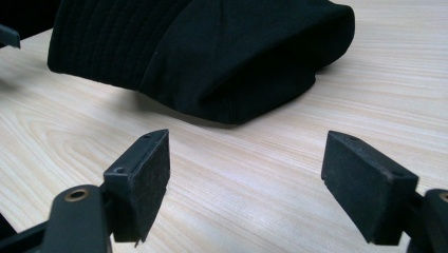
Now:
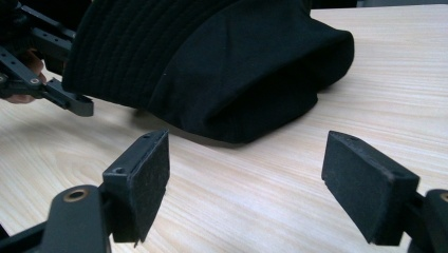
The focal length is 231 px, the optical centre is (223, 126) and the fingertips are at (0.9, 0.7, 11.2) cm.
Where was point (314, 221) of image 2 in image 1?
[311, 197]
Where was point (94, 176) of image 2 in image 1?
[87, 153]
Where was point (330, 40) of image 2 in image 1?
[329, 16]
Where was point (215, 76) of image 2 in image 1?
[208, 54]
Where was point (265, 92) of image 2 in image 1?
[263, 70]
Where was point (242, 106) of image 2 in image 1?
[239, 85]
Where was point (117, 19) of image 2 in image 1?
out of view
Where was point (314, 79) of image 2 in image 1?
[312, 58]
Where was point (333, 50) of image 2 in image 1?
[332, 27]
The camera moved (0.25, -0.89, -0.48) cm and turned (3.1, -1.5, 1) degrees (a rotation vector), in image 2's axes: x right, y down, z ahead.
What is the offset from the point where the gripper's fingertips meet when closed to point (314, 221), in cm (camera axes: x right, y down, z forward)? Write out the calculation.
Match in image 1: (311, 197)
Lens distortion: small, but the parallax is too slight for a reliable depth
Depth by eye ≈ 14.6 cm
Right of the camera = (x - centre x) * depth / focal length = (314 - 223) * 14.6 / 231 = 5.8 cm
Down from the camera = (y - centre y) * depth / focal length = (221 - 126) * 14.6 / 231 = 6.0 cm
Offset = (right, down, depth) - fingertips = (5.8, 6.0, 14.6) - (0.9, 0.7, 11.2) = (4.9, 5.3, 3.4) cm
Between the fingers? no
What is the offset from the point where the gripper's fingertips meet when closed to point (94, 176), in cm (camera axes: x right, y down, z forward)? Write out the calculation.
Match in image 1: (87, 153)
Lens distortion: small
Without the rotation = (87, 153) rotated by (-3.1, 1.5, -1) degrees = (95, 168)
Disparity in y = 168 - 176 = -8 px, too small to triangulate
Depth by eye ≈ 21.7 cm
Right of the camera ≈ -12.3 cm
Down from the camera ≈ 4.8 cm
Offset = (right, down, depth) - fingertips = (-12.3, 4.8, 21.7) - (0.9, 0.7, 11.2) = (-13.2, 4.1, 10.5) cm
Between the fingers? no
